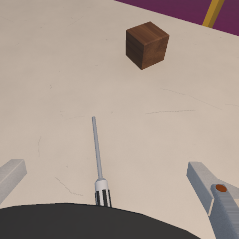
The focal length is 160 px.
Robot: what's my move to the cube at (146,45) in my own frame, on all axes? No need to be exact.
1 in right / 3 in up / 5 in forward

aim check on the screwdriver, tolerance 0.5 in
No

After a 0.4 in push forward along its pointing axis, is the end effector still shy of the screwdriver?
Yes

